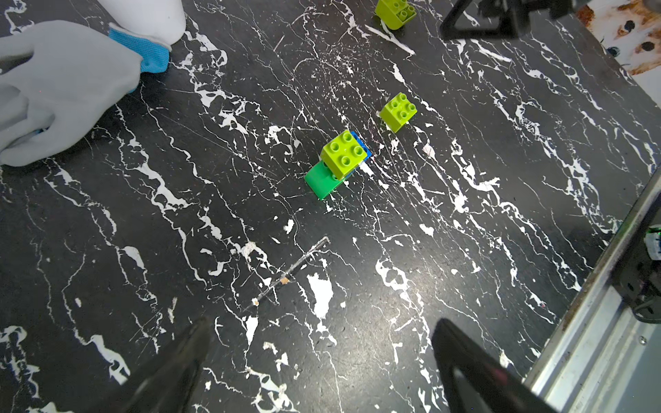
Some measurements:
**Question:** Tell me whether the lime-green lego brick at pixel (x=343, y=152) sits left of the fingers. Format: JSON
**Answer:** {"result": false}

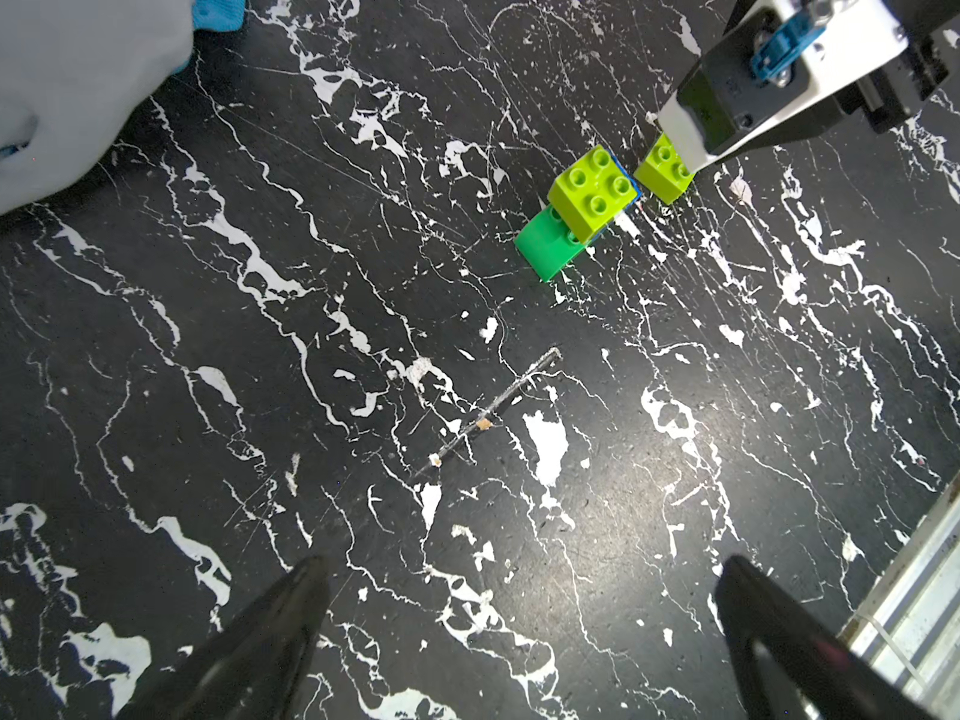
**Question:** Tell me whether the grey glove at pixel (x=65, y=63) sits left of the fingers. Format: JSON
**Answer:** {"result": true}

